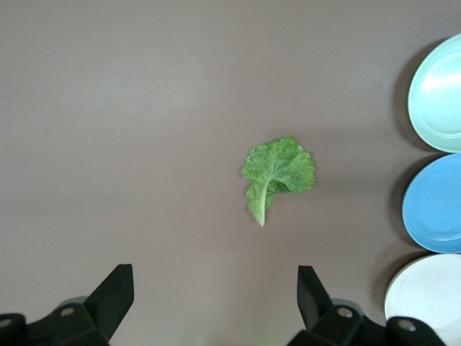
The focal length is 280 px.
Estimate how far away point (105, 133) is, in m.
0.534
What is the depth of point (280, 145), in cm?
51.7
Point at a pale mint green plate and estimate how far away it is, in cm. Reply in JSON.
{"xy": [434, 95], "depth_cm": 48.8}
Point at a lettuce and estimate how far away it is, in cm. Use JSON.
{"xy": [279, 167], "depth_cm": 52.0}
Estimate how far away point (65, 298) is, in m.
0.630
